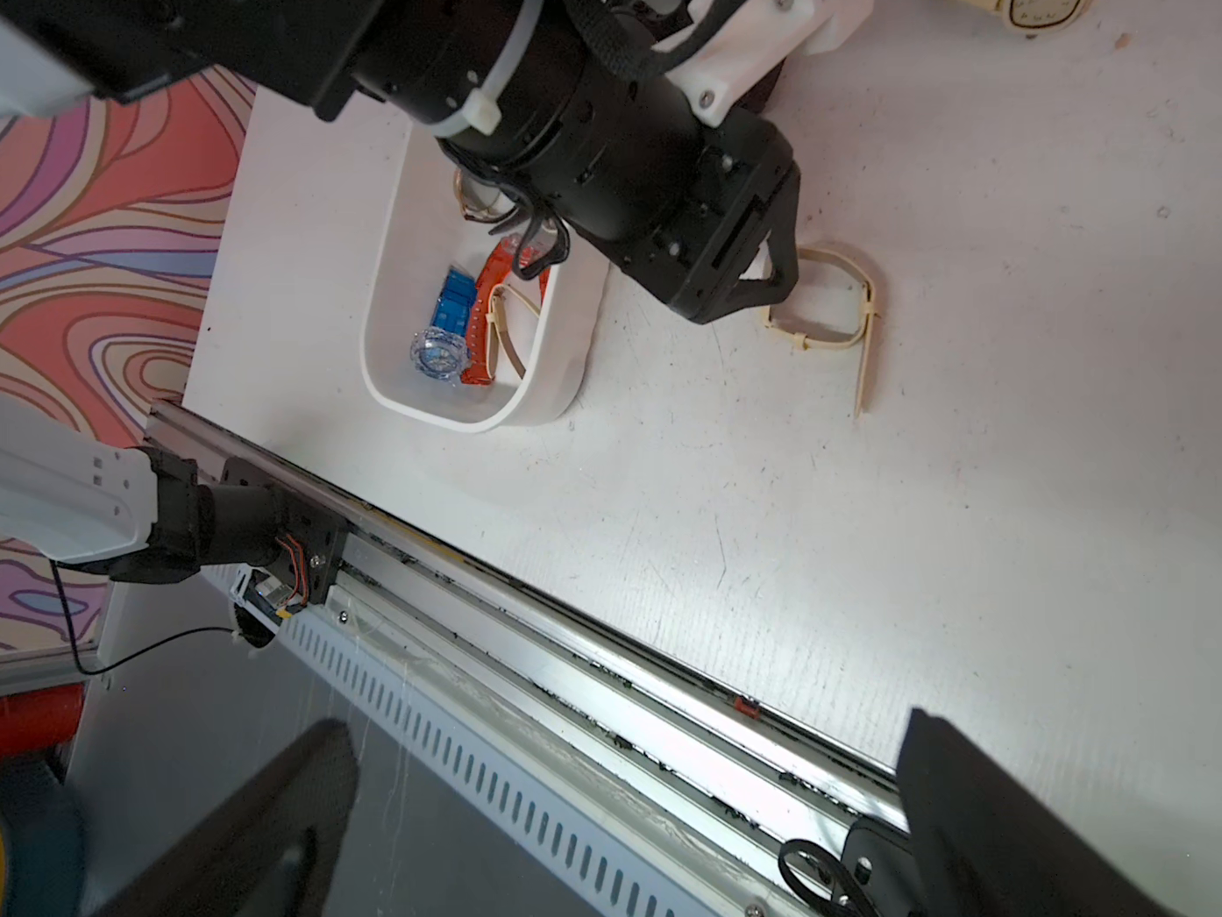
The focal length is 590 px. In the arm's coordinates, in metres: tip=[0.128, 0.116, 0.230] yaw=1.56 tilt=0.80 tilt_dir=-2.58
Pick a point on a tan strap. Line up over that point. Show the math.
Tan strap: pixel (502, 339)
Going straight down, the gripper lands at: (863, 607)
Gap right in the picture ~ -0.226 m
Gap up in the picture ~ 0.154 m
Picture right, in the arm's axes = (cos(yaw), sin(yaw)) = (cos(1.56), sin(1.56)) = (0.011, 1.000)
Picture up, in the arm's axes = (-sin(yaw), cos(yaw)) = (-1.000, 0.011)
Move = gap right * picture right + gap up * picture up = -0.226 * (0.011, 1.000) + 0.154 * (-1.000, 0.011) = (-0.156, -0.224) m
Target = tip + move = (0.128, 0.116) + (-0.156, -0.224) = (-0.028, -0.108) m
Distance to move = sqrt((-0.156)**2 + (-0.224)**2) = 0.273 m
Lined up already (within 0.02 m)? 0.273 >= 0.02, so no
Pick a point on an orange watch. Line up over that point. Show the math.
Orange watch: pixel (493, 283)
Going straight down, the gripper lands at: (863, 607)
Gap right in the picture ~ -0.235 m
Gap up in the picture ~ 0.192 m
Picture right, in the arm's axes = (cos(yaw), sin(yaw)) = (cos(1.56), sin(1.56)) = (0.011, 1.000)
Picture up, in the arm's axes = (-sin(yaw), cos(yaw)) = (-1.000, 0.011)
Move = gap right * picture right + gap up * picture up = -0.235 * (0.011, 1.000) + 0.192 * (-1.000, 0.011) = (-0.195, -0.233) m
Target = tip + move = (0.128, 0.116) + (-0.195, -0.233) = (-0.067, -0.117) m
Distance to move = sqrt((-0.195)**2 + (-0.233)**2) = 0.304 m
Lined up already (within 0.02 m)? 0.304 >= 0.02, so no
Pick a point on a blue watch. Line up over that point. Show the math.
Blue watch: pixel (442, 335)
Going straight down, the gripper lands at: (863, 607)
Gap right in the picture ~ -0.254 m
Gap up in the picture ~ 0.152 m
Picture right, in the arm's axes = (cos(yaw), sin(yaw)) = (cos(1.56), sin(1.56)) = (0.011, 1.000)
Picture up, in the arm's axes = (-sin(yaw), cos(yaw)) = (-1.000, 0.011)
Move = gap right * picture right + gap up * picture up = -0.254 * (0.011, 1.000) + 0.152 * (-1.000, 0.011) = (-0.155, -0.252) m
Target = tip + move = (0.128, 0.116) + (-0.155, -0.252) = (-0.027, -0.136) m
Distance to move = sqrt((-0.155)**2 + (-0.252)**2) = 0.296 m
Lined up already (within 0.02 m)? 0.296 >= 0.02, so no
